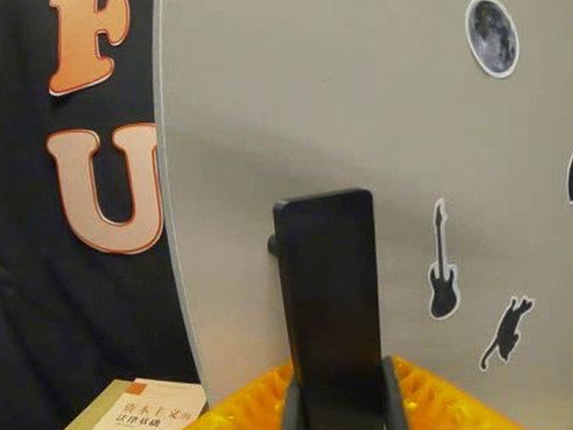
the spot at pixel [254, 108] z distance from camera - 14 cm
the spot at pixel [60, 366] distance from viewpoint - 91 cm
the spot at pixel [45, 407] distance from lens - 90 cm
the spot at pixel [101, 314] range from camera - 88 cm
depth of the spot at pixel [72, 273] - 87 cm
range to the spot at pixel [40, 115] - 82 cm
